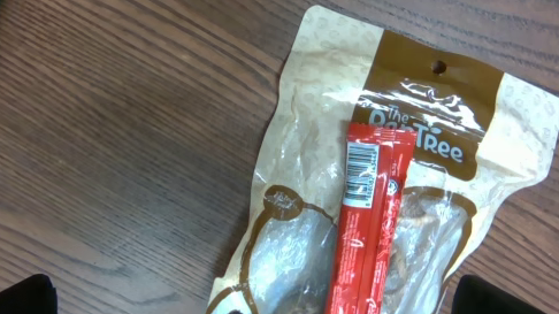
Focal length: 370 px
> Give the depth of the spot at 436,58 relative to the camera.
20.9 centimetres
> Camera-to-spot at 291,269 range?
22.3 centimetres
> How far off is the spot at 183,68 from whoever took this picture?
21.3 centimetres
